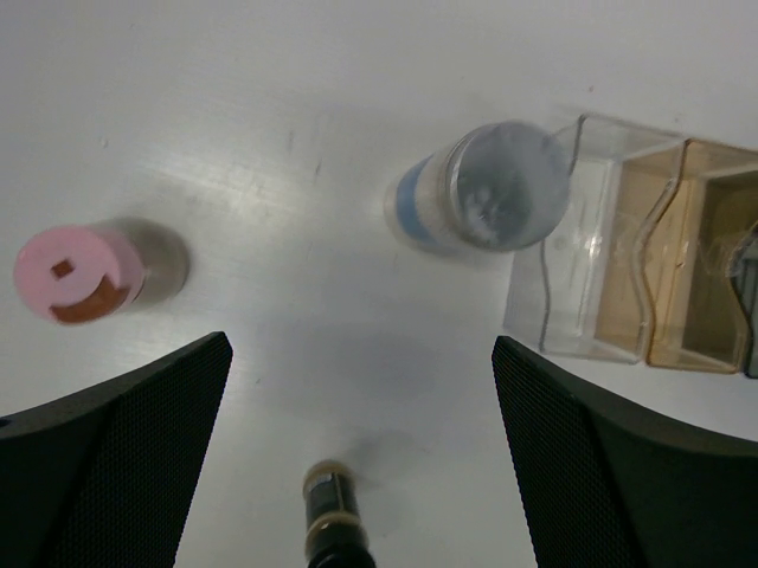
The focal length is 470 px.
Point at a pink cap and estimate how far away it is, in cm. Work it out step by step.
Location: (75, 272)
Opposite edges: (79, 226), (79, 322)
Size in the image = 322 - 226 = 96 px
Actual size ≈ 4.5 cm
Depth = focal length × actual size / size in the image = 470 × 4.5 / 96 = 22.0 cm
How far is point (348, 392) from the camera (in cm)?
35.0
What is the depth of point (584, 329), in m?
0.38
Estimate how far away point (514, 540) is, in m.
0.39
